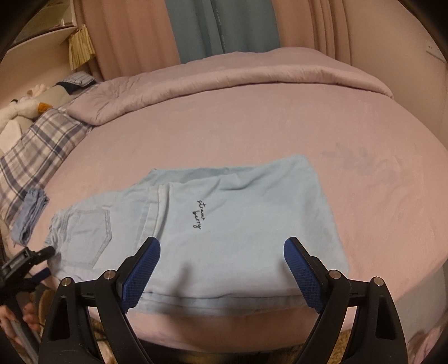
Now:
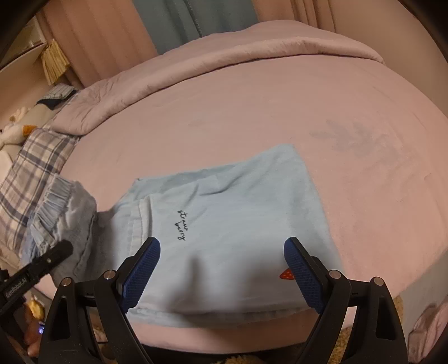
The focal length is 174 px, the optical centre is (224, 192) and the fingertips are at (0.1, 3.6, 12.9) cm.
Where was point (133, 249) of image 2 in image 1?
[145, 231]
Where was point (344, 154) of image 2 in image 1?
[349, 171]
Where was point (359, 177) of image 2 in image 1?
[362, 192]
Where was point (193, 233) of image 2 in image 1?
[209, 223]
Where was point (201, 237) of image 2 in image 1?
[218, 227]
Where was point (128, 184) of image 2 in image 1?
[143, 173]
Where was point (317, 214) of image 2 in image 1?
[327, 215]
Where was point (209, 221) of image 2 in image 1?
[227, 214]
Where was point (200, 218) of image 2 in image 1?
[218, 210]
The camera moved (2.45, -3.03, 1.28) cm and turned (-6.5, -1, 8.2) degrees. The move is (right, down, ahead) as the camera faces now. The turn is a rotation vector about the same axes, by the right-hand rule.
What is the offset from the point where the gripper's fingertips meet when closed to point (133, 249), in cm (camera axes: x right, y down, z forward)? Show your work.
Same point in image 1: (145, 231)
Lens distortion: too large to triangulate
Estimated depth ≈ 17.5 cm
Right of the camera ≈ -10.6 cm
Down from the camera ≈ 6.7 cm
From the fingertips = (right, down, depth) − fingertips = (-10.6, 6.7, 17.5) − (0.1, 3.6, 12.9) = (-10.7, 3.1, 4.6) cm
Would closing now pinch that exact spot? no
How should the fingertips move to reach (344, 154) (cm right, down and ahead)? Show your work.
Same point in image 1: (349, 171)
Lens distortion: too large to triangulate
Estimated depth ≈ 18.8 cm
Right of the camera ≈ 16.1 cm
Down from the camera ≈ -5.1 cm
From the fingertips = (right, down, depth) − fingertips = (16.1, -5.1, 18.8) − (0.1, 3.6, 12.9) = (16.0, -8.7, 5.9) cm
Would closing now pinch that exact spot? no
